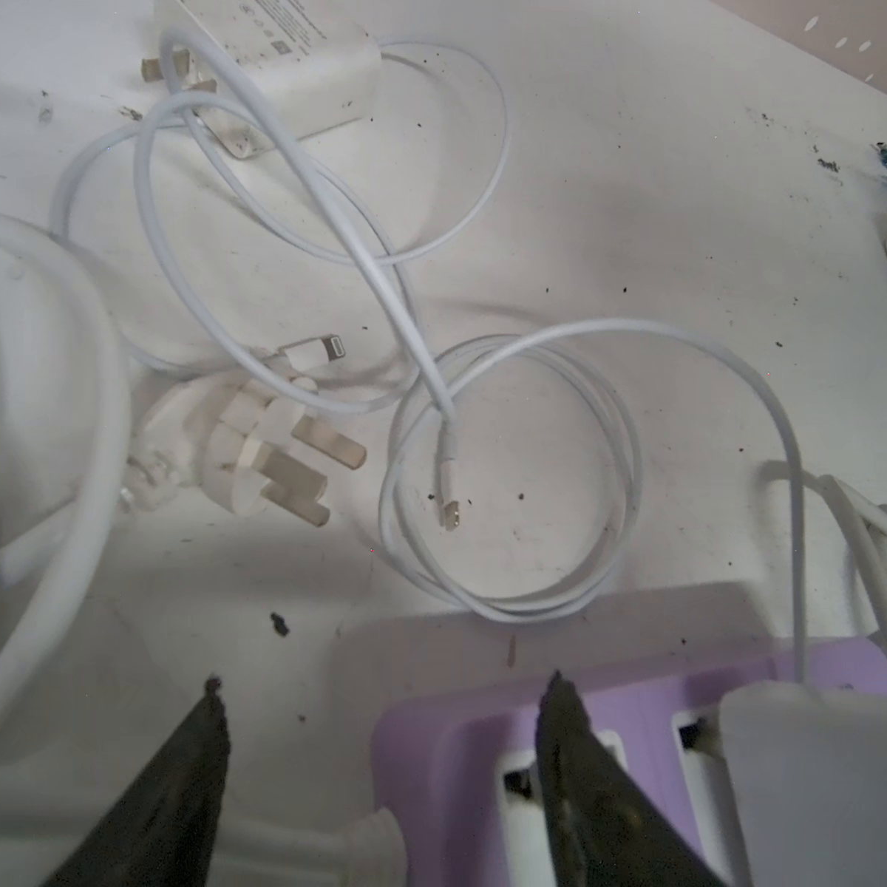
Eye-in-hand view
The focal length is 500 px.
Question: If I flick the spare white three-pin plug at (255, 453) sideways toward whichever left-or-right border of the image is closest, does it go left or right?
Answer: left

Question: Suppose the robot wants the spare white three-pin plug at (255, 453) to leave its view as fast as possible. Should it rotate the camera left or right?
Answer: right

